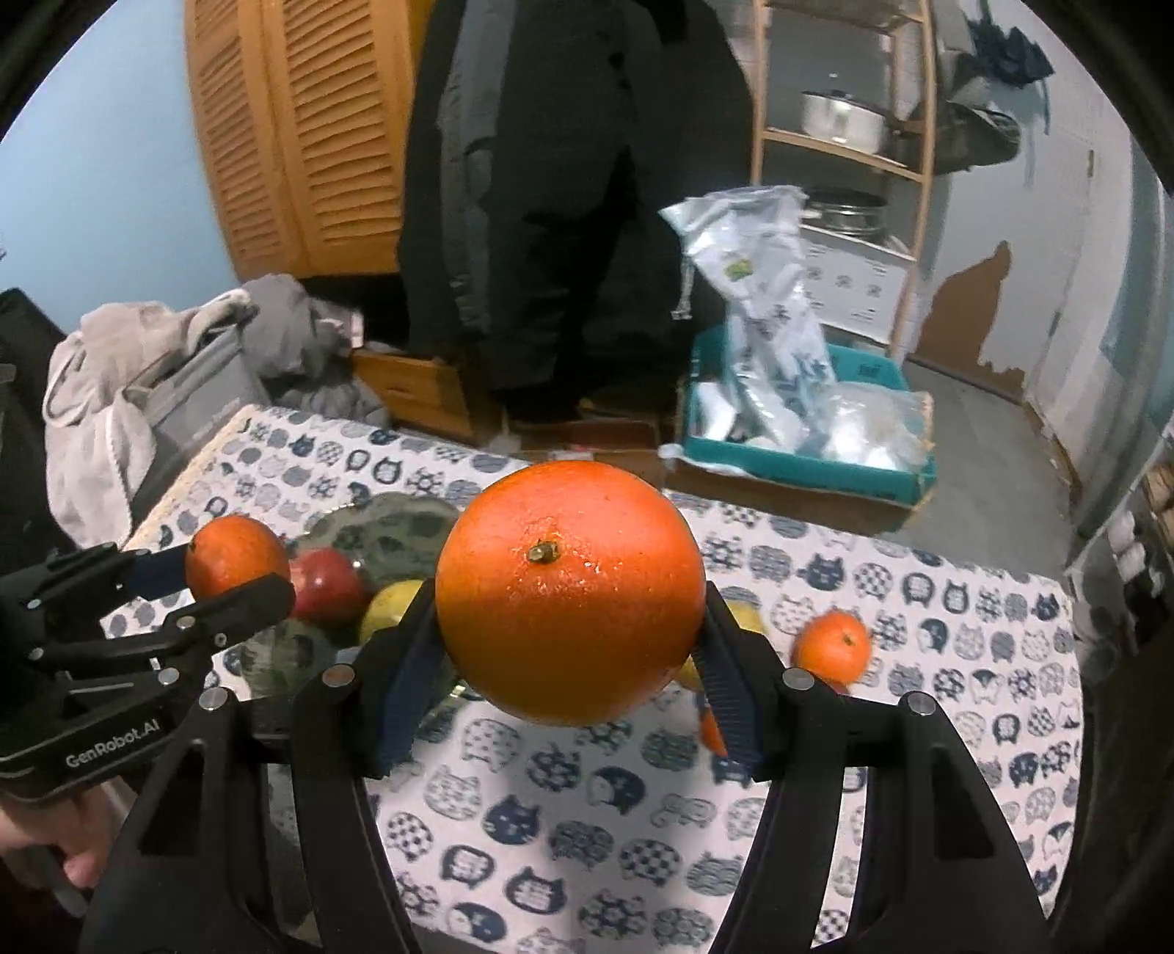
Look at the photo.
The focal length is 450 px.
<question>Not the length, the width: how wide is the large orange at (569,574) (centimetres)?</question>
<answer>Best guess: 5.9 centimetres.</answer>
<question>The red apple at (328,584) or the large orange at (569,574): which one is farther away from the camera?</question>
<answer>The red apple, by depth.</answer>
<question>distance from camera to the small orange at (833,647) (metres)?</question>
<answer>Roughly 0.271 metres.</answer>
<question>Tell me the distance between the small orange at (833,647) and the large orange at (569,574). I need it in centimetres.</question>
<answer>Around 28.9 centimetres.</answer>
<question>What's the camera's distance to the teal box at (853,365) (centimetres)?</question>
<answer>Its depth is about 61.9 centimetres.</answer>
